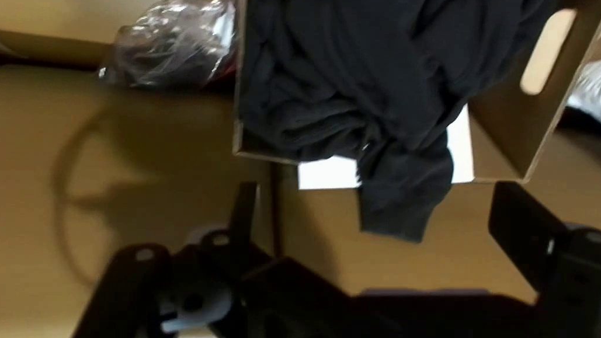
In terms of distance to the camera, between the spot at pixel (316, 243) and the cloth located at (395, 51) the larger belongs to the spot at pixel (316, 243).
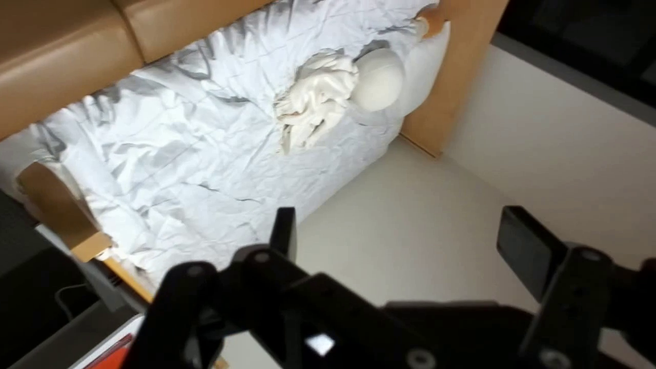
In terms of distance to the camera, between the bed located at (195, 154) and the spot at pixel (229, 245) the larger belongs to the spot at pixel (229, 245).
